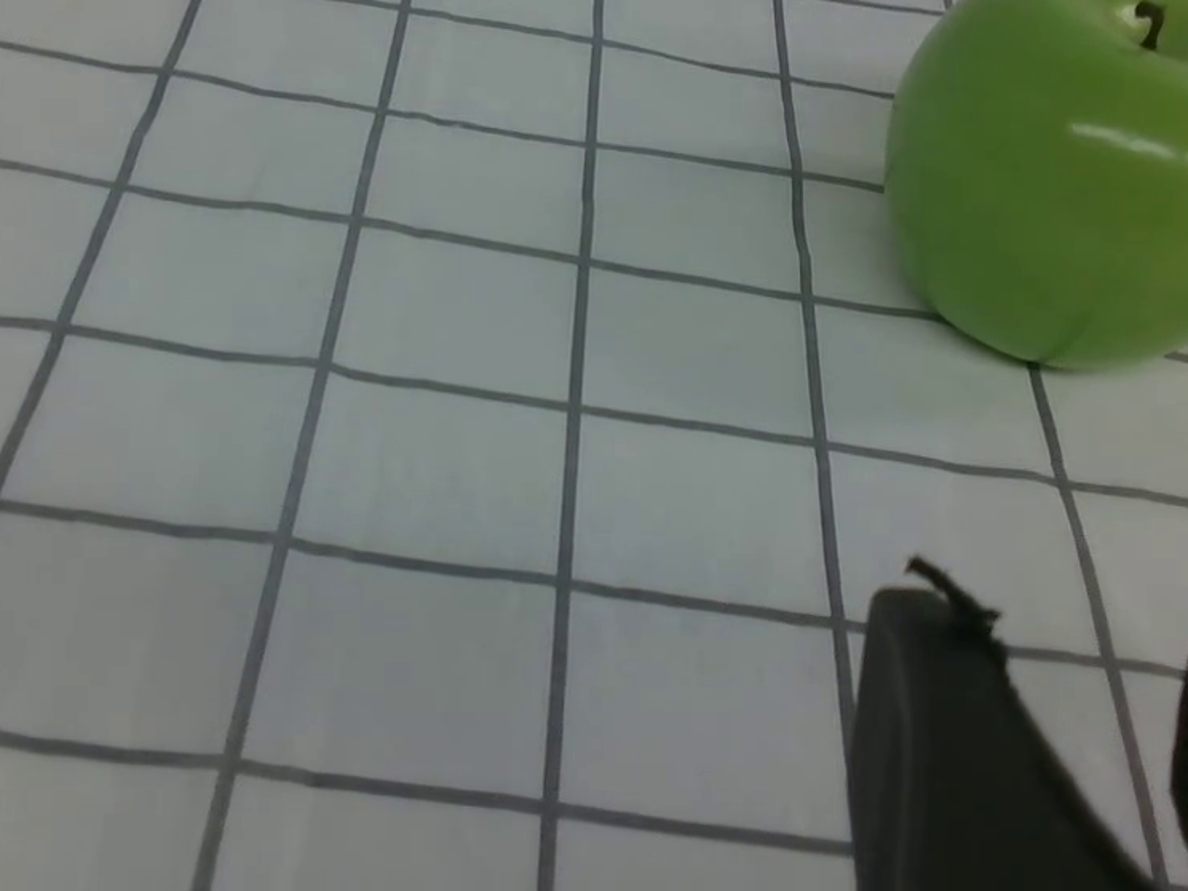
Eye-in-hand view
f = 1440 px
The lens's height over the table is eight inches.
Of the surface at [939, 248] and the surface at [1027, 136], the surface at [939, 248] is lower.
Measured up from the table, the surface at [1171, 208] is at two inches.
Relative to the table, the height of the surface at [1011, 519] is zero inches.
